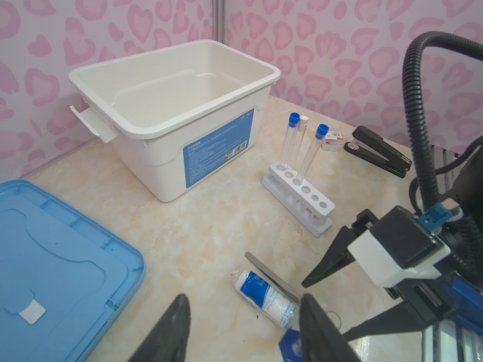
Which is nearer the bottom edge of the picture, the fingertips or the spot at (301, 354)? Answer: The spot at (301, 354)
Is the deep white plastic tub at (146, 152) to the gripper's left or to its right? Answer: Left
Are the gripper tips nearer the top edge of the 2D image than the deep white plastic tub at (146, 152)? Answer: No
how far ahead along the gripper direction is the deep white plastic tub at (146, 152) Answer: About 0.24 meters
